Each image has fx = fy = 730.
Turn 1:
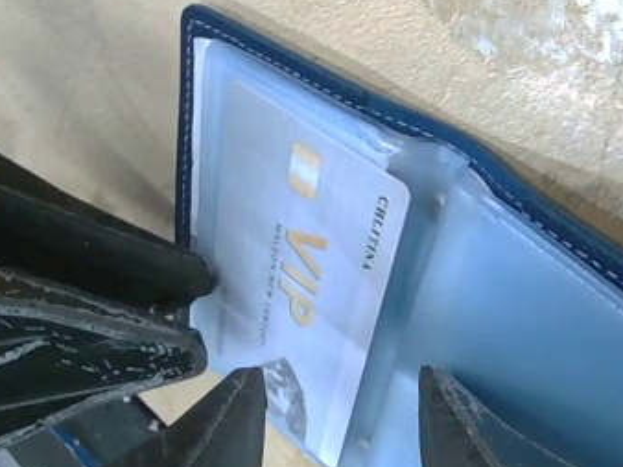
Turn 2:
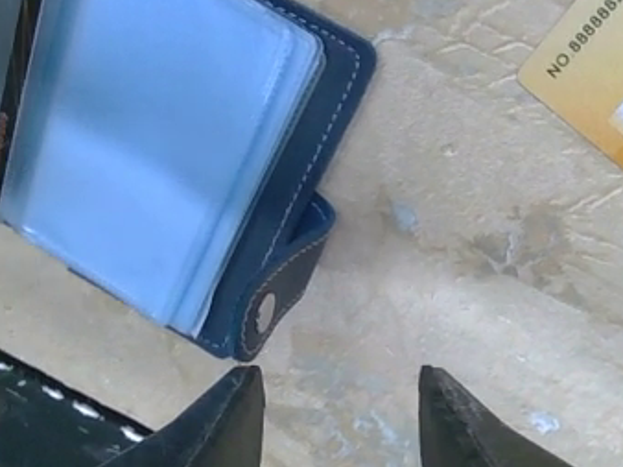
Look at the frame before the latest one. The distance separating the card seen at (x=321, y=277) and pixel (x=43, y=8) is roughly one hundred forty-one millimetres.
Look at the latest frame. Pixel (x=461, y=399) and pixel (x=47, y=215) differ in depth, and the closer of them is pixel (x=461, y=399).
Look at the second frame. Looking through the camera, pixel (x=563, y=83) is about one hundred seventy millimetres away.
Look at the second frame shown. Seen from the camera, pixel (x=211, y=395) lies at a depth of one hundred twenty-three millimetres.
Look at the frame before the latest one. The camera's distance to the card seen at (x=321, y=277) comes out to one hundred sixty-one millimetres.
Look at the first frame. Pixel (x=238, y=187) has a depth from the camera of one hundred seventy-three millimetres.
